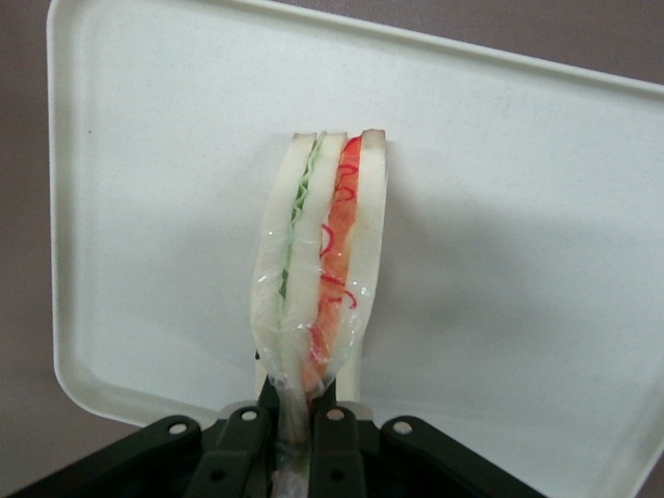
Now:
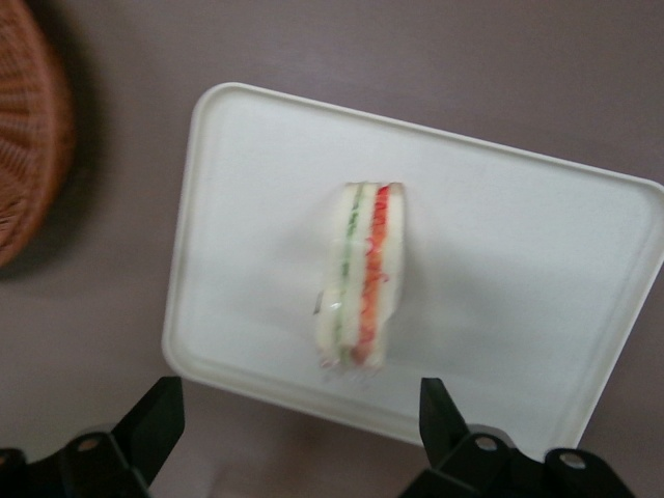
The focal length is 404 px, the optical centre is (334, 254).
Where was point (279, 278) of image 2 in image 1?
[207, 277]
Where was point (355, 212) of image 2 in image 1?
[306, 179]
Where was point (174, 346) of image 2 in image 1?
[72, 371]
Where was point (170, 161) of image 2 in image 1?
[28, 104]
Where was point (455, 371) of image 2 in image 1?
[462, 401]
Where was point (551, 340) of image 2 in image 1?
[601, 358]
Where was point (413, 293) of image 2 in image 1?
[400, 294]
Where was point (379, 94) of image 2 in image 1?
out of view
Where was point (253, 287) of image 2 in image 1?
[171, 290]
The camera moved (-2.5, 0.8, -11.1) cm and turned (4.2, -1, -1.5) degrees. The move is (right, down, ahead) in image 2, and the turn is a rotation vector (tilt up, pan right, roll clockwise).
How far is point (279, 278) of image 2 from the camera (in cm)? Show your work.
In image 1: (207, 277)
Lens distortion: small
Without the rotation = (207, 277) rotated by (-4.2, 1, 1.5) degrees = (213, 303)
Shift in x = 213 - 279 = -66 px
Pixels from centre = 213 - 334 = -121 px
Depth = (focal length × move right - pixels from centre × move ahead) / shift = (404 × (-2.5) - (-121) × (-11.1)) / (-66) = (-1010 - 1343.1) / (-66) = -2353.1 / (-66) = 35.7 cm
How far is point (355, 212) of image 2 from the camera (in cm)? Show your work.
In image 1: (306, 179)
Lens distortion: small
Without the rotation = (306, 179) rotated by (-4.2, 1, 1.5) degrees = (315, 209)
Shift in x = 315 - 355 = -40 px
Pixels from centre = 315 - 334 = -19 px
Depth = (focal length × move right - pixels from centre × move ahead) / shift = (404 × (-2.5) - (-19) × (-11.1)) / (-40) = (-1010 - 210.9) / (-40) = -1220.9 / (-40) = 30.5 cm
